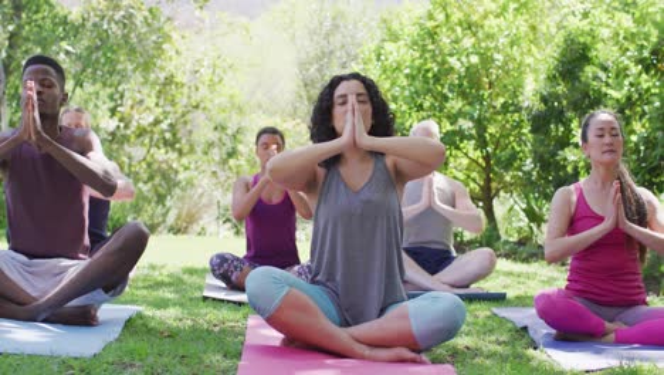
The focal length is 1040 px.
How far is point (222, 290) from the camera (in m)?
6.809
